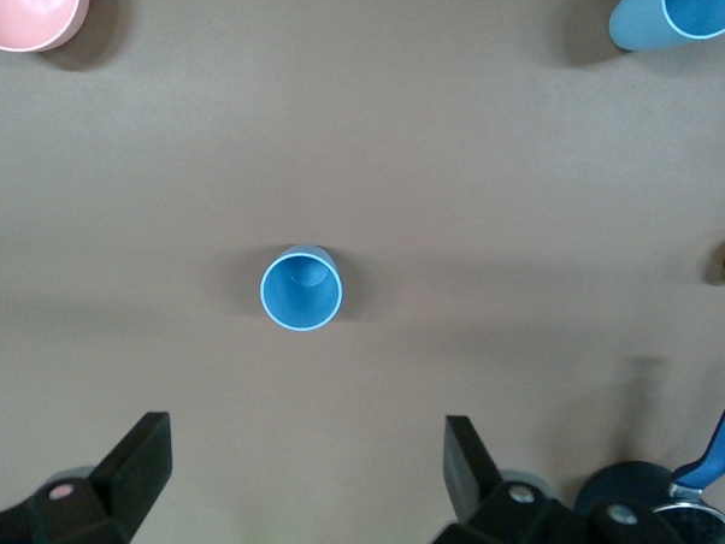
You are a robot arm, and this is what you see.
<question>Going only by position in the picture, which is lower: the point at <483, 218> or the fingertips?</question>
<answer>the fingertips</answer>
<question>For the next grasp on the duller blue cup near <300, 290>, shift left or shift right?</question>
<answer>left</answer>
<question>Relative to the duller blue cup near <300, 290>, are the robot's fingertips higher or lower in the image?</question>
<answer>lower</answer>
